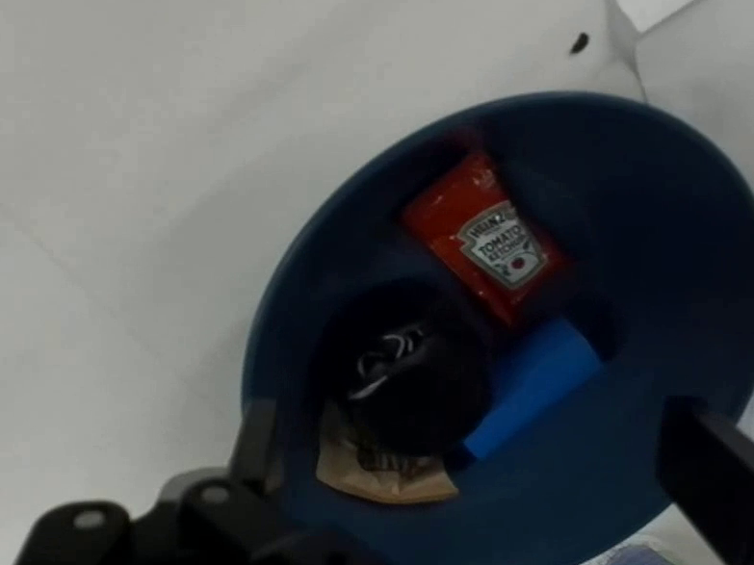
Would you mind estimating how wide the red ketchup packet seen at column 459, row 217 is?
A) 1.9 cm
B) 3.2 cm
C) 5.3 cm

B)

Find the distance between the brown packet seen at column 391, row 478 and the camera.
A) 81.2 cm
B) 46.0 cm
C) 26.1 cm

C)

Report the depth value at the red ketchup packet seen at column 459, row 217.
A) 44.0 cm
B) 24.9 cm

B)

